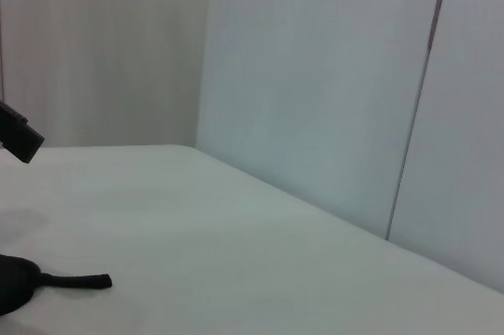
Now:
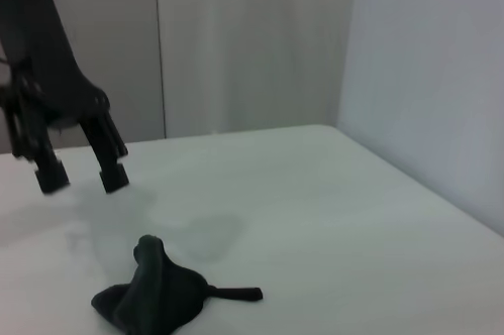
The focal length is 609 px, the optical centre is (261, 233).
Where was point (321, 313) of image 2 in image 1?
[183, 299]
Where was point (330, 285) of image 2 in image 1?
[193, 274]
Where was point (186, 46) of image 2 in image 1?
[31, 94]
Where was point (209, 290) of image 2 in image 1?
[43, 278]
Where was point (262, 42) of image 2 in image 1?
[114, 81]
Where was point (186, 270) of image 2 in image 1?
[12, 258]
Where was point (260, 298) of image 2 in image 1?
[108, 285]
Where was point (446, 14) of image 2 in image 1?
[302, 17]
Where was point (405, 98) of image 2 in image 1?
[264, 107]
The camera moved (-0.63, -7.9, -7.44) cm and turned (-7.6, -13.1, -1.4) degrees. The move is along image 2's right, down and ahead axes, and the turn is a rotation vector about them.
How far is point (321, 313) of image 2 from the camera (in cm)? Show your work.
Same point in image 1: (183, 299)
Lens distortion: small
Without the rotation = (183, 299) rotated by (7.6, 13.1, 1.4) degrees = (323, 217)
Disparity in y = 217 - 313 = -96 px
Pixels from centre = 217 - 233 = -16 px
Depth = (focal length * move down - pixels from centre * move ahead) / disparity = (609 * (-7.9) - (-16) * (-7.44)) / (-96) = (-4811.1 - 119.04) / (-96) = -4930.14 / (-96) = 51.4 cm
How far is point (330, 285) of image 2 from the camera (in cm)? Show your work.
Same point in image 1: (193, 274)
Lens distortion: small
Without the rotation = (193, 274) rotated by (7.6, 13.1, 1.4) degrees = (333, 193)
Disparity in y = 193 - 285 = -92 px
Pixels from centre = 193 - 233 = -40 px
Depth = (focal length * move down - pixels from centre * move ahead) / disparity = (609 * (-7.9) - (-40) * (-7.44)) / (-92) = (-4811.1 - 297.6) / (-92) = -5108.7 / (-92) = 55.5 cm
